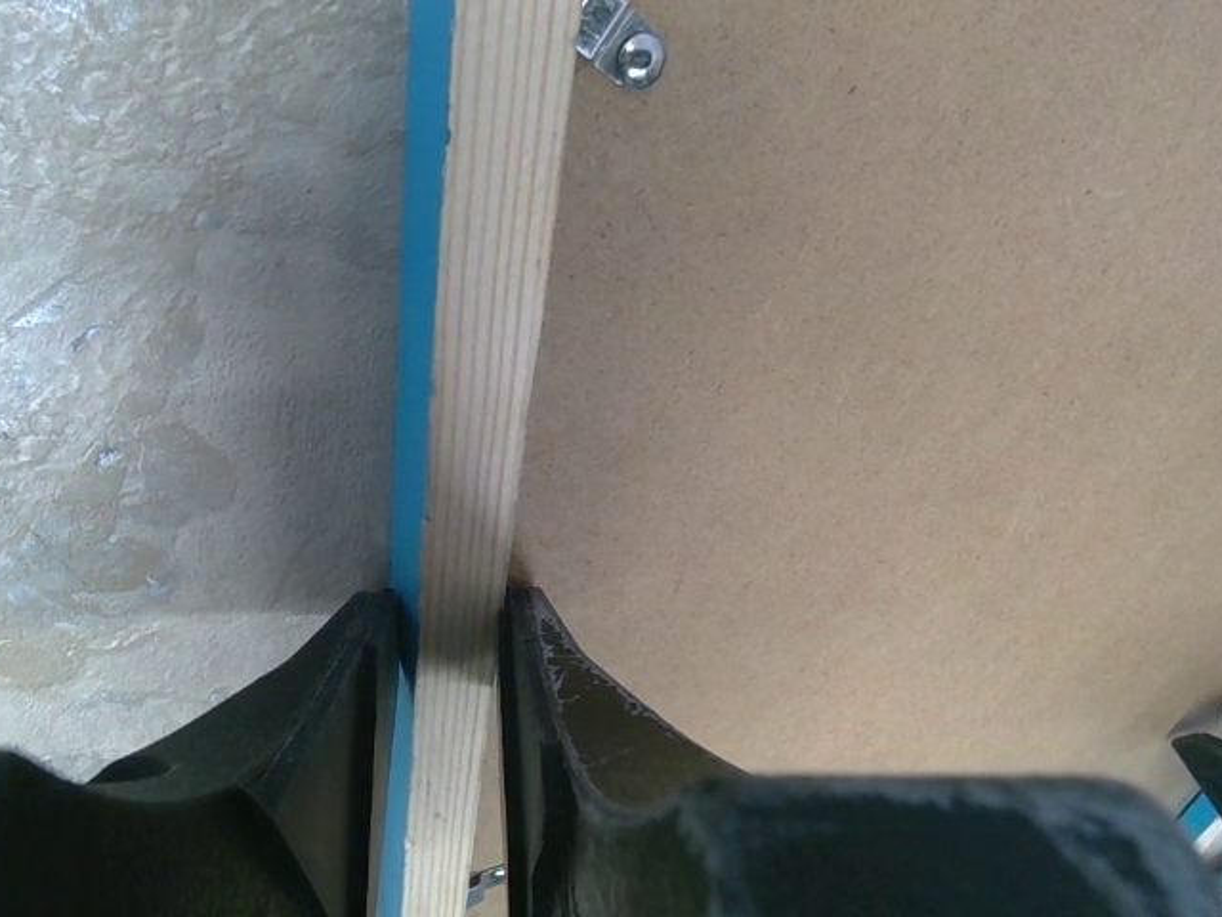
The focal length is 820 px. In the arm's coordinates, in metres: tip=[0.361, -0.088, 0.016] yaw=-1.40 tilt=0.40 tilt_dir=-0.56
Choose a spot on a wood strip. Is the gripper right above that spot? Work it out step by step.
Wood strip: at (466, 583)
Where the gripper would land: (450, 605)
Offset right in the picture ≈ 0.001 m
Offset up in the picture ≈ 0.013 m
Picture right, in the arm's axes = (cos(yaw), sin(yaw)) = (cos(-1.40), sin(-1.40)) = (0.170, -0.985)
Picture up, in the arm's axes = (-sin(yaw), cos(yaw)) = (0.985, 0.170)
Move = offset right × picture right + offset up × picture up = 0.001 × (0.170, -0.985) + 0.013 × (0.985, 0.170) = (0.013, 0.001) m
Target = tip + move = (0.361, -0.088) + (0.013, 0.001) = (0.374, -0.087) m
Distance to move = √(0.013² + 0.001²) = 0.013 m
Lined up (within 0.02 m)? 0.013 < 0.02, so yes
